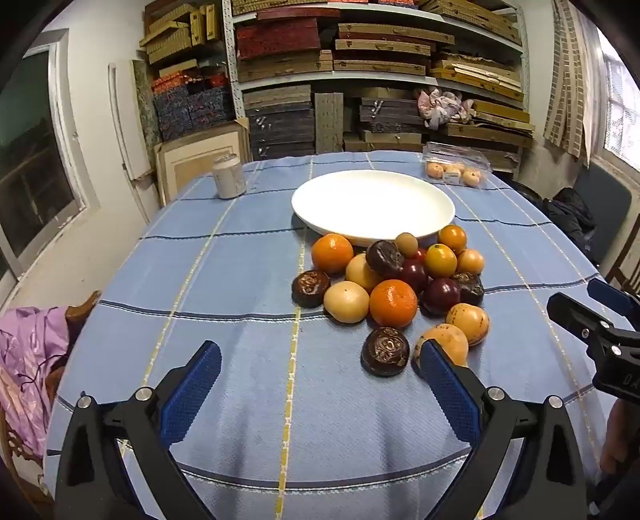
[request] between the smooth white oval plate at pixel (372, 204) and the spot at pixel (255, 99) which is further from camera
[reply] It would be the spot at pixel (255, 99).
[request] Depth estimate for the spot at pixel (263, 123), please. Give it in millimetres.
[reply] 1229 mm.
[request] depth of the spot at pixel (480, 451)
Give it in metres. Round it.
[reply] 0.04 m, roughly.
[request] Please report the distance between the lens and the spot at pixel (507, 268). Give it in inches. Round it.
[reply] Roughly 11 in from the viewpoint.
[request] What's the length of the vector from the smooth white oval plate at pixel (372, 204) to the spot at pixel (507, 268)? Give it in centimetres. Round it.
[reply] Close to 25 cm.
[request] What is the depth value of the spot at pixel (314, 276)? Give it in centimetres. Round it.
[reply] The camera is 26 cm from the spot at pixel (314, 276).
